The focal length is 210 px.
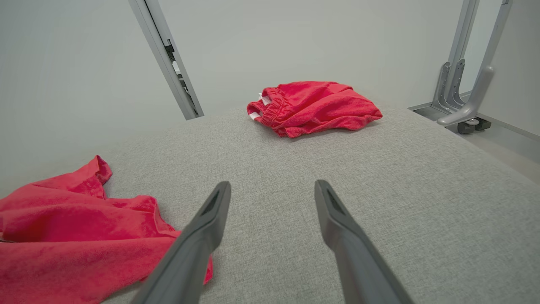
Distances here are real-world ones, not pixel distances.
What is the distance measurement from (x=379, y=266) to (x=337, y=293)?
100 millimetres

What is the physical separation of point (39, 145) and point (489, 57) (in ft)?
5.036

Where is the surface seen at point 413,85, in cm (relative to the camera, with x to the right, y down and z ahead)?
(60.1, -27.4, 85.8)

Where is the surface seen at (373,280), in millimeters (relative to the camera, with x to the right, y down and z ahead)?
(31, 38, 62)

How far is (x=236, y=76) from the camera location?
70.2 centimetres

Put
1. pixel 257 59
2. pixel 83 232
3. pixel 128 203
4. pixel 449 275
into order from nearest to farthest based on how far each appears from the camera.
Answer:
pixel 449 275, pixel 83 232, pixel 128 203, pixel 257 59

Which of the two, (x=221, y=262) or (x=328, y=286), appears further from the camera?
(x=221, y=262)

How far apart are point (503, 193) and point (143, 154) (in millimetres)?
442

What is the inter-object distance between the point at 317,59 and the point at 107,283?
76.7 centimetres

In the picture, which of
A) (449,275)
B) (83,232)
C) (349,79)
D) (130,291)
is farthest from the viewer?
(349,79)

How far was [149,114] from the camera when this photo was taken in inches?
27.58

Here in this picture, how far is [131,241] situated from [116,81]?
64.2 cm

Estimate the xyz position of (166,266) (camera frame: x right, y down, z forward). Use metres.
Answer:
(-0.030, 0.034, 0.062)

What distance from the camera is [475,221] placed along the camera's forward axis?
0.161 m

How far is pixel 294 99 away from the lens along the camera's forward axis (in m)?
0.313

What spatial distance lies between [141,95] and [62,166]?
0.349 m

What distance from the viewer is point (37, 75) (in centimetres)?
56.7

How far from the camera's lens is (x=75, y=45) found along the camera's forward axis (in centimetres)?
55.4

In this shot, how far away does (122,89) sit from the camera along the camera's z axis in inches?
25.27

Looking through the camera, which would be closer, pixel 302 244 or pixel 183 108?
pixel 302 244

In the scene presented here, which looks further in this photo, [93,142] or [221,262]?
[93,142]

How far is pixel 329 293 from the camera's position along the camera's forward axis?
14.4cm

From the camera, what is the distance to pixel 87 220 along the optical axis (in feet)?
0.633
